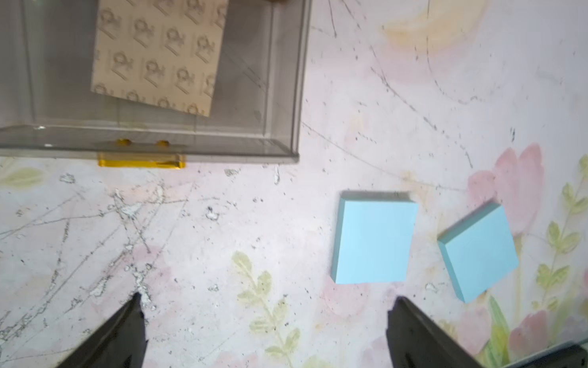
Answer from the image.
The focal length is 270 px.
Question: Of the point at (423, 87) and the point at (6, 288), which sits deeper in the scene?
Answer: The point at (423, 87).

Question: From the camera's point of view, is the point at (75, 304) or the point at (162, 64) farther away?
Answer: The point at (75, 304) lies farther out.

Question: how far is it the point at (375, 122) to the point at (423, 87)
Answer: roughly 5.7 cm

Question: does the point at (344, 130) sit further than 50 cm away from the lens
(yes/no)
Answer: No.

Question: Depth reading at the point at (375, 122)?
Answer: Depth: 25.5 cm.

